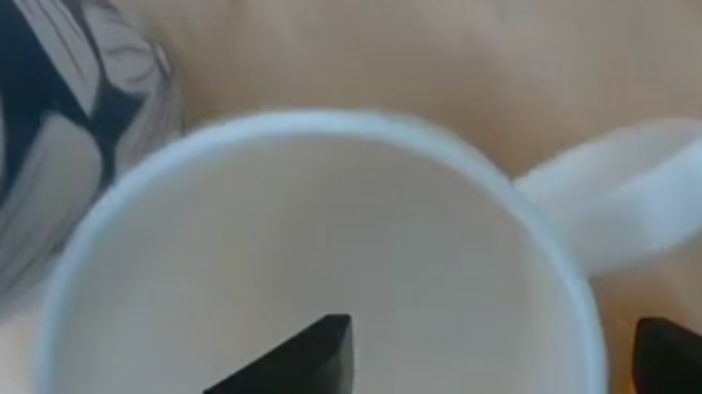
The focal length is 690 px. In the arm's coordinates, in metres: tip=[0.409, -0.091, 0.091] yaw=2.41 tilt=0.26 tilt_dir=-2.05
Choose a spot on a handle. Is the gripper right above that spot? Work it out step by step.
Handle: at (631, 190)
Going straight down, the gripper lands at: (494, 315)
Gap right in the image ≈ 0.020 m
Gap up in the image ≈ 0.025 m
Image right, in the arm's axes = (cos(yaw), sin(yaw)) = (cos(2.41), sin(2.41)) = (-0.744, 0.668)
Image up, in the arm's axes = (-sin(yaw), cos(yaw)) = (-0.668, -0.744)
Move = gap right × image right + gap up × image up = 0.020 × (-0.744, 0.668) + 0.025 × (-0.668, -0.744) = (-0.032, -0.005) m
New position = tip + move = (0.409, -0.091) + (-0.032, -0.005) = (0.377, -0.096) m
Length of the move = √((-0.032)² + (-0.005)²) = 0.032 m
Lined up (within 0.02 m)? 0.032 ≥ 0.02, so no
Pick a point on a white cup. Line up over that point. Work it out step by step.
White cup: at (304, 215)
Going straight down, the gripper lands at: (494, 315)
Gap right in the image ≈ -0.036 m
Gap up in the image ≈ 0.019 m
Image right, in the arm's axes = (cos(yaw), sin(yaw)) = (cos(2.41), sin(2.41)) = (-0.744, 0.668)
Image up, in the arm's axes = (-sin(yaw), cos(yaw)) = (-0.668, -0.744)
Move = gap right × image right + gap up × image up = -0.036 × (-0.744, 0.668) + 0.019 × (-0.668, -0.744) = (0.014, -0.038) m
New position = tip + move = (0.409, -0.091) + (0.014, -0.038) = (0.423, -0.129) m
Length of the move = √(0.014² + (-0.038)²) = 0.040 m
Lined up already (within 0.02 m)? 0.040 ≥ 0.02, so no
